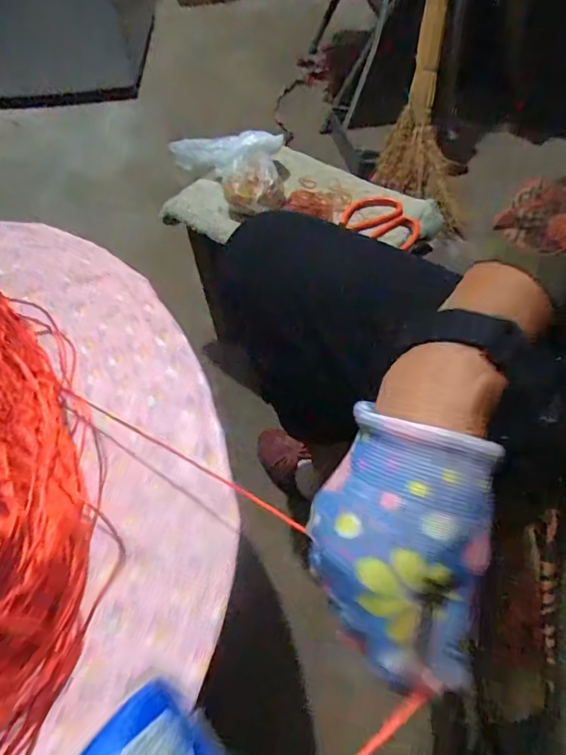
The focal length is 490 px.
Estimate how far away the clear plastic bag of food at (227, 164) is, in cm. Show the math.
Edge pixels: (168, 145), (283, 145)
Physical span ≈ 16.5 cm
Apparent span = 283 − 168 = 115 px
Distance = focal length × physical span / apparent span = 490 × 16.5 / 115 = 70.3 cm
